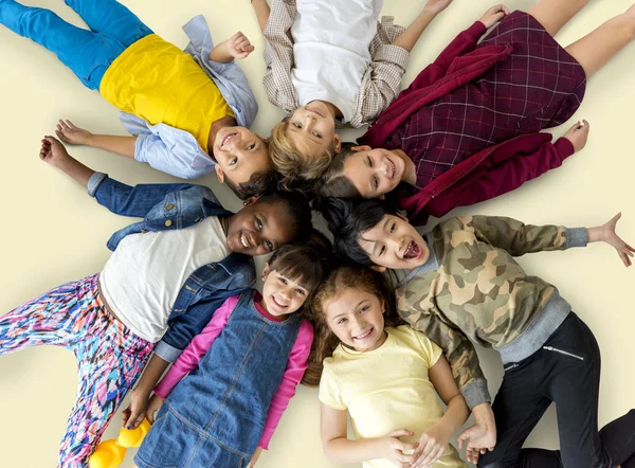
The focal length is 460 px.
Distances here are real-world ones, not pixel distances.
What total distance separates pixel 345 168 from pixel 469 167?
33cm

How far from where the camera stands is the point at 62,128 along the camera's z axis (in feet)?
4.33

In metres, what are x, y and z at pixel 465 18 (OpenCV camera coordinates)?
(0.44, -0.64, 1.37)

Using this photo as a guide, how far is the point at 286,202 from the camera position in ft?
3.92

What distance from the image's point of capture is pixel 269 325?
1208 millimetres

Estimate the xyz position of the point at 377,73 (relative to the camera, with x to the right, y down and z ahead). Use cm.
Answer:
(17, -46, 132)

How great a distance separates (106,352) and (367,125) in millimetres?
946

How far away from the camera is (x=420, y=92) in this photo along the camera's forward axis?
1246 millimetres

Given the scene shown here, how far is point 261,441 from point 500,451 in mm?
606

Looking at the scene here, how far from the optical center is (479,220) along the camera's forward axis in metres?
1.19

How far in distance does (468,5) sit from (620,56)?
1.46ft

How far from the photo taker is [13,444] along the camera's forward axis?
1.25 metres

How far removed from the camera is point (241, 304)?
1237mm

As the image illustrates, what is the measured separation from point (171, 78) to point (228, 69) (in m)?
0.16

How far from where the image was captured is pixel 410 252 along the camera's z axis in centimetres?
111

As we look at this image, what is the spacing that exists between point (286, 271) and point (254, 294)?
0.58 ft

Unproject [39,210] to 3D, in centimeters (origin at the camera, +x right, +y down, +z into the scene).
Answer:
(-79, -7, 131)

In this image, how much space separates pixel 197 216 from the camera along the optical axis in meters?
1.21
